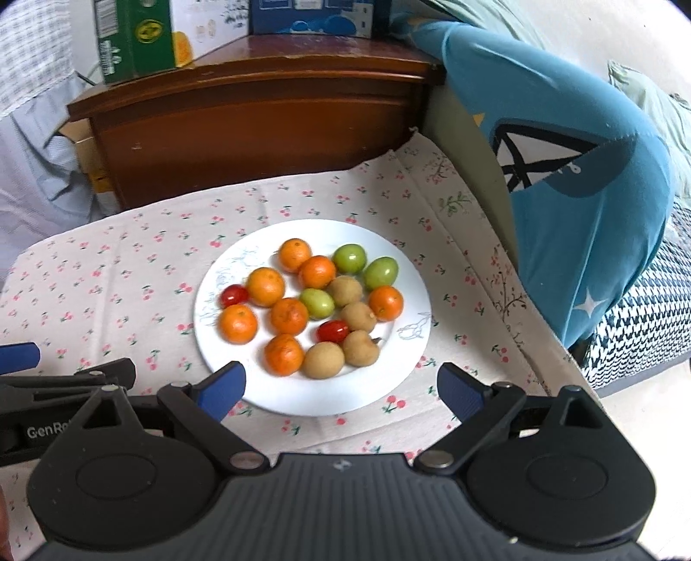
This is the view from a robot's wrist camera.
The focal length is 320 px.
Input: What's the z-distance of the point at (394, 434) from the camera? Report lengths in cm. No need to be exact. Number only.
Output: 22
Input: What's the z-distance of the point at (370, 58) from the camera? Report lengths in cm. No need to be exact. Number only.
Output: 29
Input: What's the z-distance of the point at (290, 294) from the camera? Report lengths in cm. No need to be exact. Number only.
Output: 29
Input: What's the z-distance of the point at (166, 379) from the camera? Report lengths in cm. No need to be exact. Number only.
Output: 23
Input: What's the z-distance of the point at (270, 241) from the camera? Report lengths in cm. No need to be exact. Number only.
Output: 32
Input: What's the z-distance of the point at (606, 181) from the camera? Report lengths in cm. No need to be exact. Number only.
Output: 13
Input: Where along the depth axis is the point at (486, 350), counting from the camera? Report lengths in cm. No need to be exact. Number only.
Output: 26
